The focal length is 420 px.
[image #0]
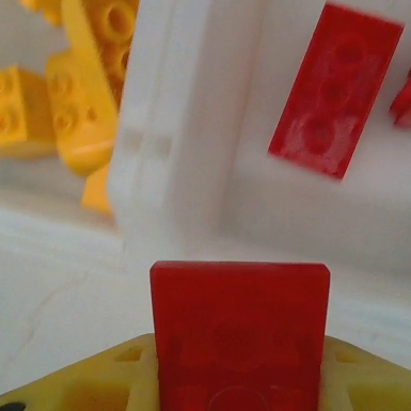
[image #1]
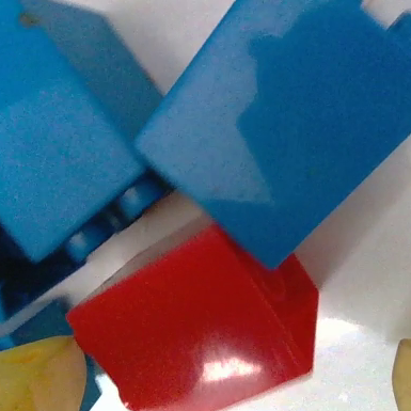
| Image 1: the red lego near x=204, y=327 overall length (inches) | 1.9 |
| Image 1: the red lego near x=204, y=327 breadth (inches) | 1.2 |
